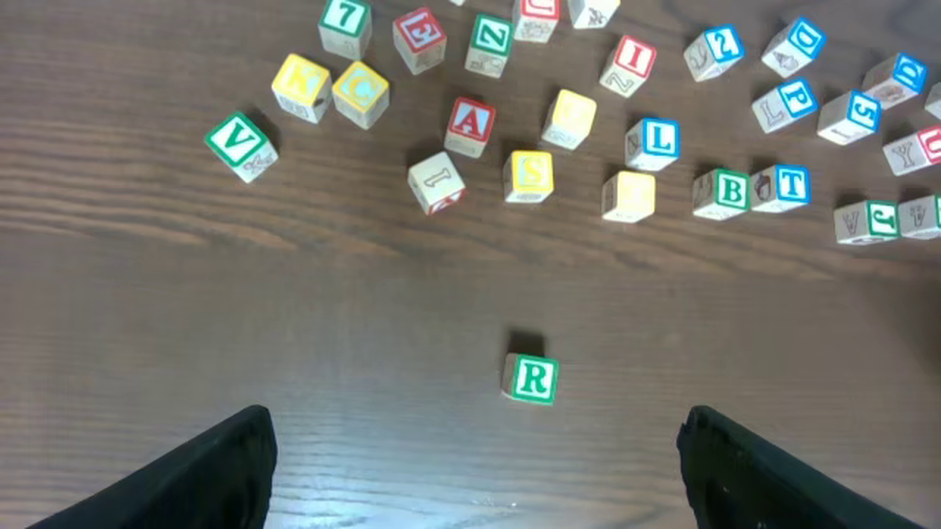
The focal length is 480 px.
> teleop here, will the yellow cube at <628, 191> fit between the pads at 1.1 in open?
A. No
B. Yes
A
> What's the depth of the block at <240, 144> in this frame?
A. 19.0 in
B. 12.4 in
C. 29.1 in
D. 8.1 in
B
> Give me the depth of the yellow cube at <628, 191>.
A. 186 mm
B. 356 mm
B
